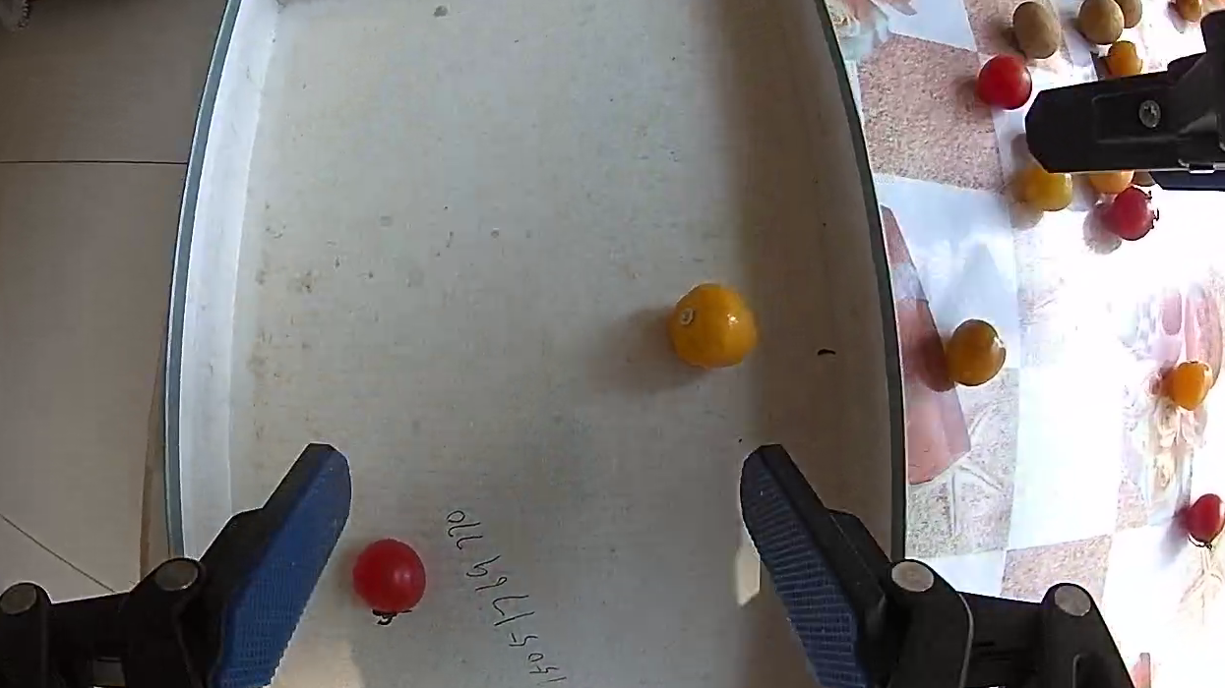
Is the yellow tomato at <710, 322> less wide than 0.05 m?
a. Yes
b. No

a

Which 3D move takes the yellow tomato at <710, 322> to the red tomato at <389, 573>, stated as camera left/right, up/down and forward/back distances?
a. 0.088 m to the right, 0.071 m up, 0.006 m back
b. 0.088 m to the left, 0.071 m up, 0.006 m back
c. 0.088 m to the left, 0.071 m down, 0.006 m back
d. 0.088 m to the right, 0.071 m down, 0.006 m back

c

